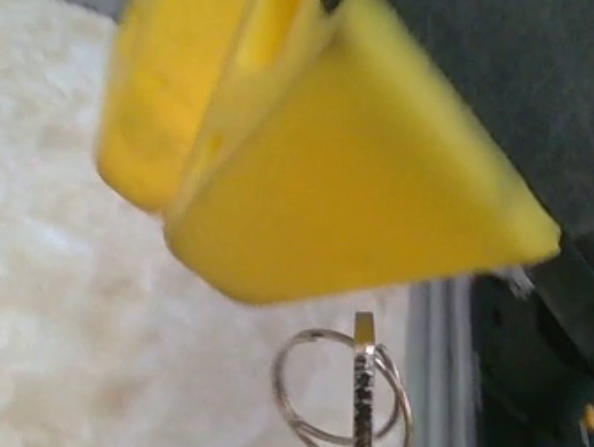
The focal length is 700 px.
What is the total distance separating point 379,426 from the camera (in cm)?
37.9

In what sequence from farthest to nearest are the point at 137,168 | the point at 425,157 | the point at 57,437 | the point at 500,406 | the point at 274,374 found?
the point at 500,406
the point at 274,374
the point at 57,437
the point at 137,168
the point at 425,157

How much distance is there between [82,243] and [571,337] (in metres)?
0.273

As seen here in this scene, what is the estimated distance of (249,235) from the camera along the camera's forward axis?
75mm

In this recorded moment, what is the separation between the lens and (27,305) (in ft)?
1.212

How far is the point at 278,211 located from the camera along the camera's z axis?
7.1 centimetres

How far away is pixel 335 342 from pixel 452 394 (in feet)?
0.253

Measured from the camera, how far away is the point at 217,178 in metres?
0.070

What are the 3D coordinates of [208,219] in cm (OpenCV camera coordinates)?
(-0.9, 0.0, 7.4)

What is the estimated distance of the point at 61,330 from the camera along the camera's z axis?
1.195 feet

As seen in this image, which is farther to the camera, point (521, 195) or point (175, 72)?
point (175, 72)

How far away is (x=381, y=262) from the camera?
0.074m

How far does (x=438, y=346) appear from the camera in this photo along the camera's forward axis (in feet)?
1.444

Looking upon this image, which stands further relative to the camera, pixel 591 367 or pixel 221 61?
pixel 591 367

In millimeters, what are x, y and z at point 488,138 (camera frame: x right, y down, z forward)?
(18, -8, 63)

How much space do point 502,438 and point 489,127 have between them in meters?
0.364

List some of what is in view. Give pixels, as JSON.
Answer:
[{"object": "small silver key", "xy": [365, 403]}]
